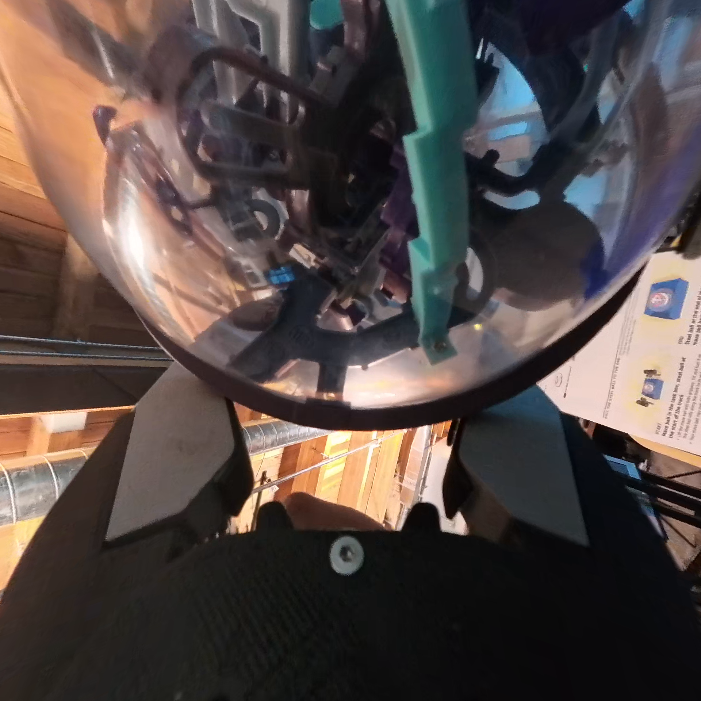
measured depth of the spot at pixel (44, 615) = 2 inches
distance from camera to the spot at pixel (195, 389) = 4 inches
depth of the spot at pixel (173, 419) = 3 inches
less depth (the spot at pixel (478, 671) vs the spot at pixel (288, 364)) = the spot at pixel (478, 671)
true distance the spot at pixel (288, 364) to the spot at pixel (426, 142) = 2 inches
